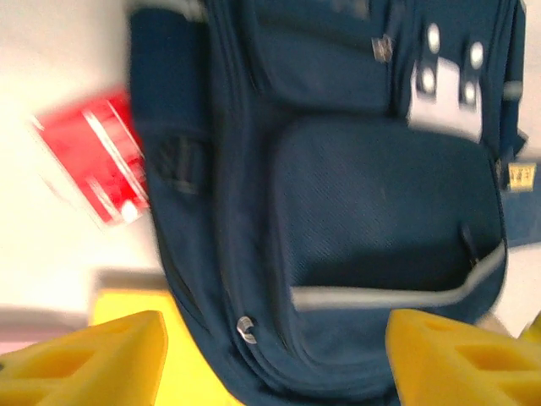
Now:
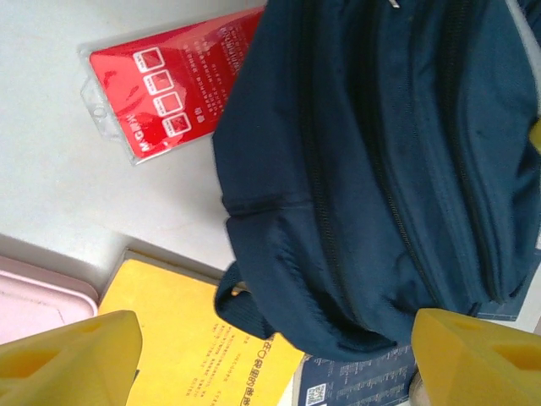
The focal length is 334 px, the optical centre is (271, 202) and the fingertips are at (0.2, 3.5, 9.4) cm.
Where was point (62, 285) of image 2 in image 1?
[38, 331]
